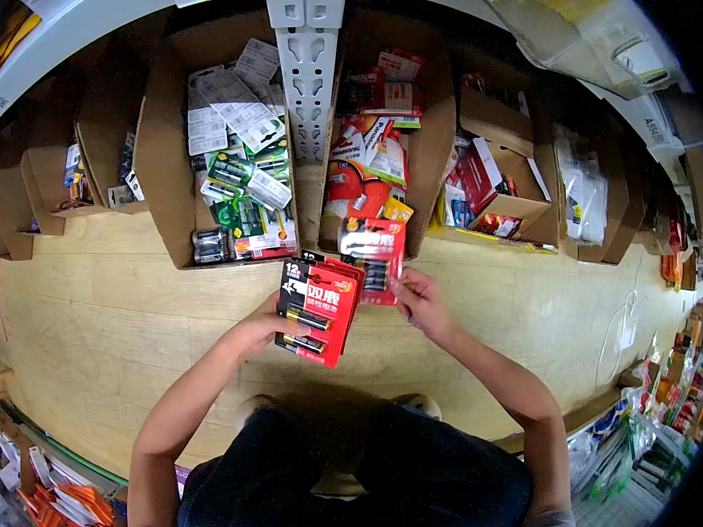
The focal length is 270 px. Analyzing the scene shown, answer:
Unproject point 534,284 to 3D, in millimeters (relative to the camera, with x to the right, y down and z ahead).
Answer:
(467, 48, 570)

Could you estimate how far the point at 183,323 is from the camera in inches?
17.98

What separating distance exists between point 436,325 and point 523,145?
44.3 cm

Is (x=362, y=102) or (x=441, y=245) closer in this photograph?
(x=362, y=102)

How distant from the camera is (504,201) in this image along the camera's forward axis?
44.4 centimetres

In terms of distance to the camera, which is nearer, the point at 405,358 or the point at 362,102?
the point at 362,102

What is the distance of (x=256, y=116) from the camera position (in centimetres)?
39.4

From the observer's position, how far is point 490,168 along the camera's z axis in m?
0.40

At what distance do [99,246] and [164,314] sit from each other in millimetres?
260

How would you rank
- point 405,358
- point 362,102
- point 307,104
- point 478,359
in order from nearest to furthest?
point 307,104, point 478,359, point 362,102, point 405,358

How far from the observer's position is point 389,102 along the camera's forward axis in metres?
0.43

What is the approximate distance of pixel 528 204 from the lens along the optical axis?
439 mm

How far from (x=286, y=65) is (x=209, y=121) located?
11.08 inches

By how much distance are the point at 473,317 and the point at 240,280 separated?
48.9cm

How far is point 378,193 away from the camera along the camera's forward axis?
422mm

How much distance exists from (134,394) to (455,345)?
700mm

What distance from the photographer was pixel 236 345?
29.7 cm

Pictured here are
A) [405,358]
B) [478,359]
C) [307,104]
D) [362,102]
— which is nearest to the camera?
[307,104]

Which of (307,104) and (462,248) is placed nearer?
(307,104)

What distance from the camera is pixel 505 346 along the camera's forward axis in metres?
0.55

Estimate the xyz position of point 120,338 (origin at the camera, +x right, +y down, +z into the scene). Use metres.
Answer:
(-0.532, 0.172, 0.438)

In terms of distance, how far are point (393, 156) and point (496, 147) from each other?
22.0 centimetres

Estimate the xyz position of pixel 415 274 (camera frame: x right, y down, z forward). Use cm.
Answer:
(8.7, 1.4, 36.1)
